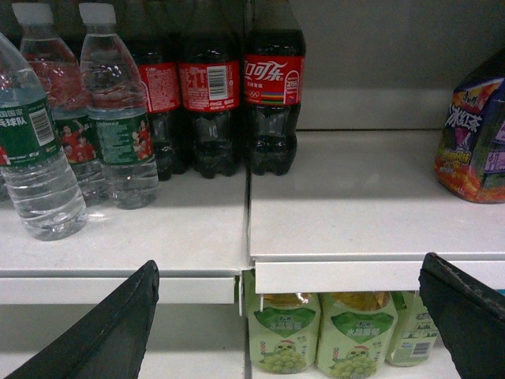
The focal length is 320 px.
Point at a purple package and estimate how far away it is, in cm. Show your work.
Location: (473, 134)
Opposite edges: (469, 74), (469, 200)
Size in the image = 200 - 74 = 126 px
Actual size ≈ 15.3 cm
Depth = focal length · actual size / size in the image = 320 · 15.3 / 126 = 38.9 cm
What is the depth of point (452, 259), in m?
0.312
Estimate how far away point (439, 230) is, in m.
0.342
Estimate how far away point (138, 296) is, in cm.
8.4
